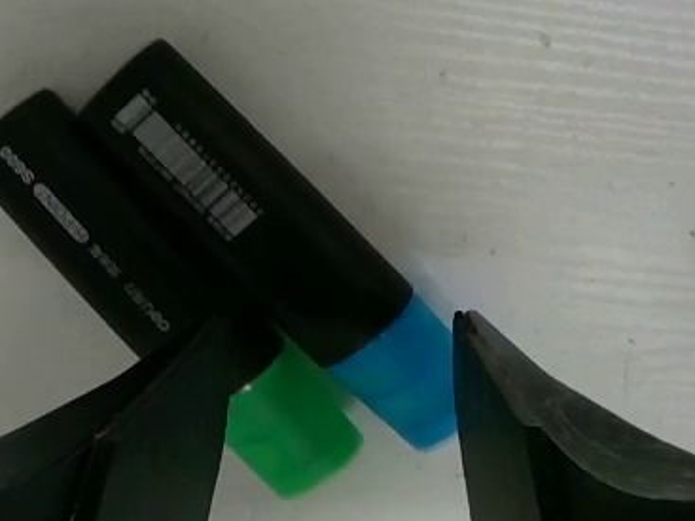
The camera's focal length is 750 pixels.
Estimate the camera's range to the green-capped marker at (x=89, y=237). 5.9 inches
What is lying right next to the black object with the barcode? A black marker with a green end is lying right next to it.
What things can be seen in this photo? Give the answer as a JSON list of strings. ["black marker with a blue end", "black marker with a green end", "dark gripper fingers", "pale surface"]
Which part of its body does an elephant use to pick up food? Its trunk
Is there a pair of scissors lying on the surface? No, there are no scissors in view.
